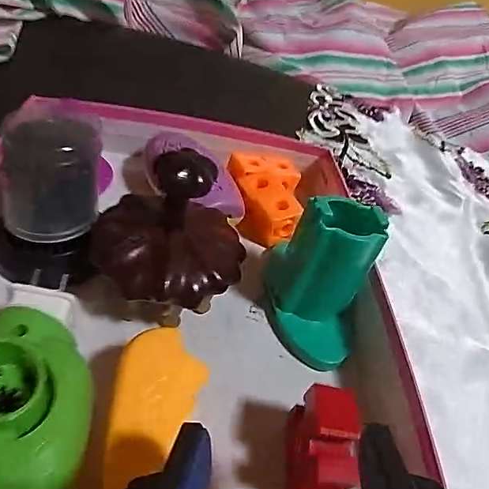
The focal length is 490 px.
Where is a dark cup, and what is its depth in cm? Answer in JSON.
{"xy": [50, 190], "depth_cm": 16.7}
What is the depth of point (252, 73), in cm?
41.0
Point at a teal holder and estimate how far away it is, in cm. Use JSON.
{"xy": [323, 277], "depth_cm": 20.1}
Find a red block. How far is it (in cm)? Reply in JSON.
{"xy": [323, 460], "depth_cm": 14.8}
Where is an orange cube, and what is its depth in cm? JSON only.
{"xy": [268, 194], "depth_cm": 25.0}
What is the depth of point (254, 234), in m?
0.248
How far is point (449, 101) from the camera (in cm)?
66.7
